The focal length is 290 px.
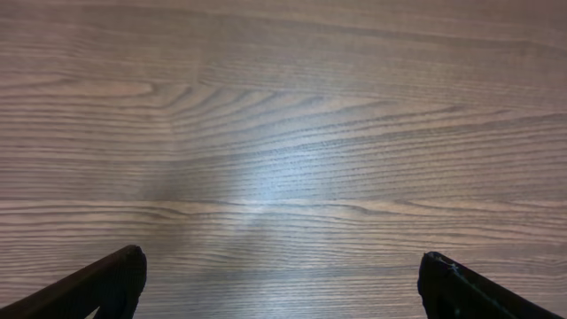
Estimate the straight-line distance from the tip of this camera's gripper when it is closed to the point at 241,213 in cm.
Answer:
21.2

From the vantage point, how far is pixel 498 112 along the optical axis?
37.5cm

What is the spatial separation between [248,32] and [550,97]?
1.372ft

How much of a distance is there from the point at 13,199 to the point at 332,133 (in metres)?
0.323

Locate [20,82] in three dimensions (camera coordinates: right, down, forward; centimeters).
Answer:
(-26.0, -7.6, 28.1)

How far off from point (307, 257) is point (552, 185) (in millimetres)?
342

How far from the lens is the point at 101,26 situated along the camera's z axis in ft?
0.991

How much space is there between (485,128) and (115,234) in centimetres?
44.9

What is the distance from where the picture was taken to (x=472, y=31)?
38.5 centimetres

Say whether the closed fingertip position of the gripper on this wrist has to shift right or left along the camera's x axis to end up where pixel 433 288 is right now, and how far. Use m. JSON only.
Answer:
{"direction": "right", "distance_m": 0.046}

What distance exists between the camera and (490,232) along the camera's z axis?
350 mm

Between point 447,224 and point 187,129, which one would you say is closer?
point 187,129

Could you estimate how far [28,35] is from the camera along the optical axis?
11.36 inches

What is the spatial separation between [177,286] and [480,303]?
27.8cm

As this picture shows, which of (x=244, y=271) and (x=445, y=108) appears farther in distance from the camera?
(x=445, y=108)

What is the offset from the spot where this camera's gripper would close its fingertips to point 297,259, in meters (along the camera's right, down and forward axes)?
(0.015, 0.071, 0.210)

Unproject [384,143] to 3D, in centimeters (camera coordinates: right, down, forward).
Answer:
(11.8, -2.0, 34.1)

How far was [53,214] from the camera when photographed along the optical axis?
271mm

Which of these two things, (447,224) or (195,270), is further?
(447,224)

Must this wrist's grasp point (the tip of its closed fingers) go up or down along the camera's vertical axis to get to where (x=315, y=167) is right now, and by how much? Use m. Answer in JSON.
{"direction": "up", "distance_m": 0.026}

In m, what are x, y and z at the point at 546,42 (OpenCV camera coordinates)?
(0.371, -0.166, 0.405)

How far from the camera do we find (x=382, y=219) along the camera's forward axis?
1.076ft

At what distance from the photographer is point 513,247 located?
352 mm

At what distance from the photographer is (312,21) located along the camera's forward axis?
1.134 feet

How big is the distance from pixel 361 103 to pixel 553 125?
0.914ft
